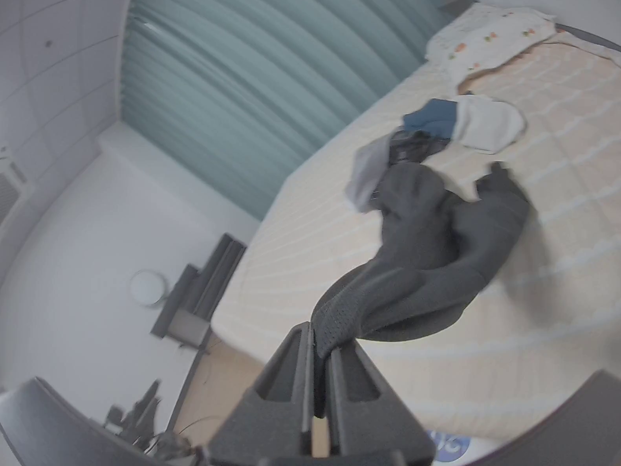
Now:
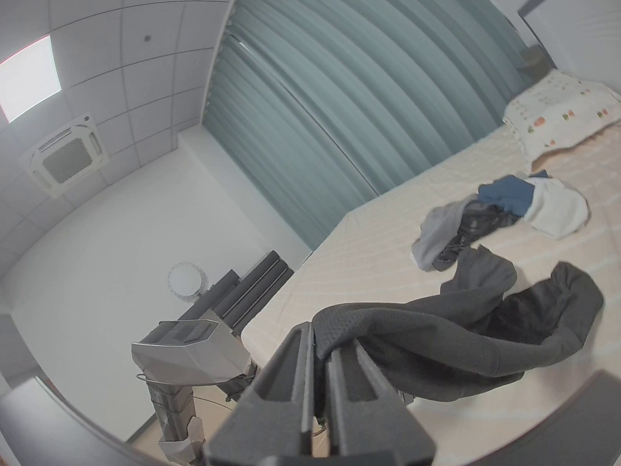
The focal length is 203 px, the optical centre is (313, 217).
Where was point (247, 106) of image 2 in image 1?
[163, 89]
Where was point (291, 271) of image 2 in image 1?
[244, 248]
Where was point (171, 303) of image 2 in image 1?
[140, 315]
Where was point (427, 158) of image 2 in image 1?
[356, 107]
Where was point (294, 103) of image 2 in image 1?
[212, 75]
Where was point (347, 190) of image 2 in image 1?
[285, 155]
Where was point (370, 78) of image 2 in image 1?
[286, 34]
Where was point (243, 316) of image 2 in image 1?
[213, 306]
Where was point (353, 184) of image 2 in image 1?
[291, 149]
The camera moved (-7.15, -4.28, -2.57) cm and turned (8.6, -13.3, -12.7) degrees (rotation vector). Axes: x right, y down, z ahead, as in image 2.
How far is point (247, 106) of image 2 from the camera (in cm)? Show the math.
Same point in image 1: (163, 89)
Lens distortion: too large to triangulate
Depth ≈ 223.9 cm
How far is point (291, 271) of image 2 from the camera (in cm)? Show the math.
Same point in image 1: (244, 248)
Lens distortion: small
Corrected for the turn = (244, 248) rotated by (-8.6, 13.3, 12.7) degrees = (284, 267)
Shift in x = 284 − 291 = -7 px, too small to triangulate
Depth ≈ 295.7 cm
